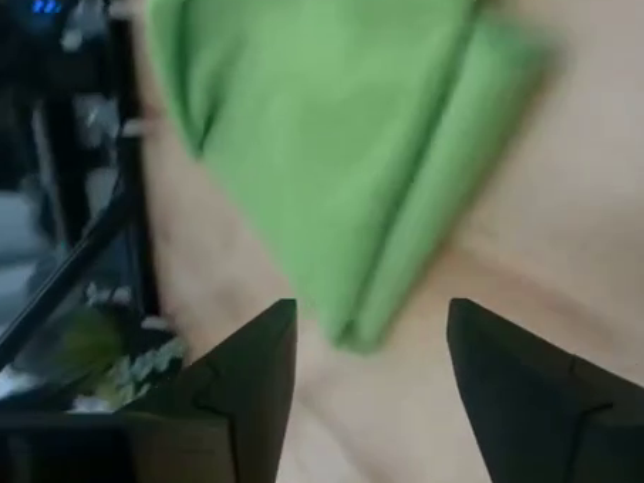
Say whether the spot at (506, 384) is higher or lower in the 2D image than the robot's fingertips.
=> lower
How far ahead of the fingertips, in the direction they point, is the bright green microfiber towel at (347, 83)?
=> ~7.3cm
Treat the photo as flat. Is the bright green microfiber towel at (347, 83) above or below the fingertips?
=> above
